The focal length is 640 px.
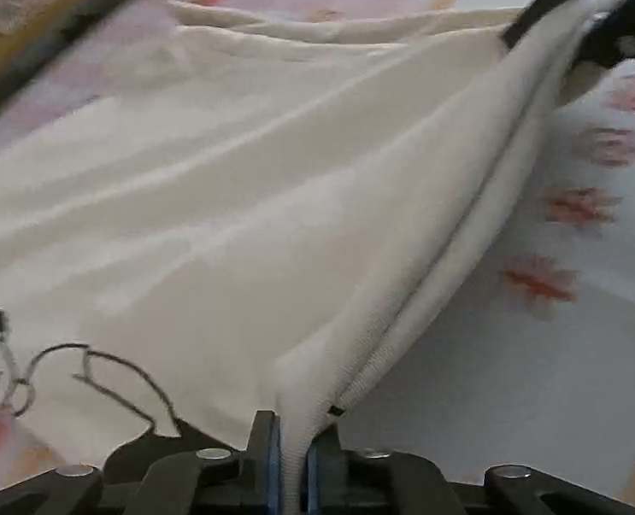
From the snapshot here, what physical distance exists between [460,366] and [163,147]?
7.33 inches

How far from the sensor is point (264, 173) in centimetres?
26.0

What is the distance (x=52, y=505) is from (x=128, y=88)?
1.128 ft

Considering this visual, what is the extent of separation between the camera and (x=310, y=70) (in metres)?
0.308

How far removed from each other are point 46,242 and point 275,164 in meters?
0.123

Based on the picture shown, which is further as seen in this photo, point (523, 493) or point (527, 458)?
point (527, 458)

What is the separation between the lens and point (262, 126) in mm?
282

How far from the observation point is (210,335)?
20.1 centimetres

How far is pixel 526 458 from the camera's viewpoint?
178mm

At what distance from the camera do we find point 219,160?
281 millimetres

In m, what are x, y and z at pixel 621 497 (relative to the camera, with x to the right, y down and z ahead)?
(0.088, 0.069, 0.160)

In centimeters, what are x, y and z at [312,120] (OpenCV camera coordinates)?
(-0.2, -5.7, 26.4)

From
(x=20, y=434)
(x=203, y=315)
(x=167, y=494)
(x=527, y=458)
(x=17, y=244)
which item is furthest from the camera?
(x=17, y=244)

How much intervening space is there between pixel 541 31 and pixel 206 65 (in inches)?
8.59

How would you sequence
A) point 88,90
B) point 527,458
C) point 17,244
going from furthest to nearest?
point 88,90 > point 17,244 > point 527,458

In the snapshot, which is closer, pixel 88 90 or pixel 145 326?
pixel 145 326

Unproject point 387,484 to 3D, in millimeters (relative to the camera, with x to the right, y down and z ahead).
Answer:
(11, 36, 96)

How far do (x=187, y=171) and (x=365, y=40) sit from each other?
0.377ft

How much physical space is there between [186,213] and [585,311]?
0.167 meters

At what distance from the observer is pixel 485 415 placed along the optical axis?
0.631 ft

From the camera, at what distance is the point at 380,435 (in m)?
0.201

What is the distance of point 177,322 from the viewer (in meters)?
0.213

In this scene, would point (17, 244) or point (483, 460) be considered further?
point (17, 244)
